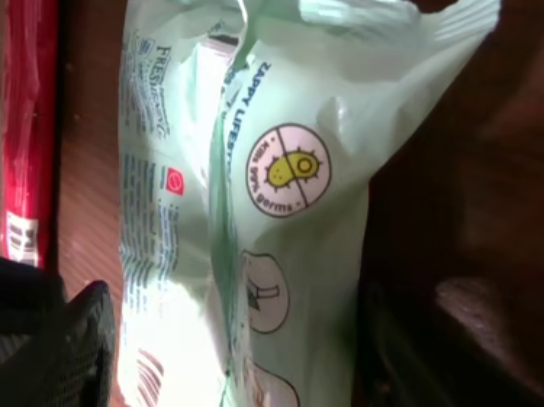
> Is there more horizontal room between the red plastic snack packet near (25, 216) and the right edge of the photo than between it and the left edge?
Yes.
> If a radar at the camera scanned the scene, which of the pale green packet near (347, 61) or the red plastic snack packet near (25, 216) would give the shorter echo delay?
The pale green packet.
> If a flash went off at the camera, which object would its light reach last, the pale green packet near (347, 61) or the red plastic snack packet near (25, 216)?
The red plastic snack packet.
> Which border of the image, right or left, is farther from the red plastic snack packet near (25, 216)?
Right.
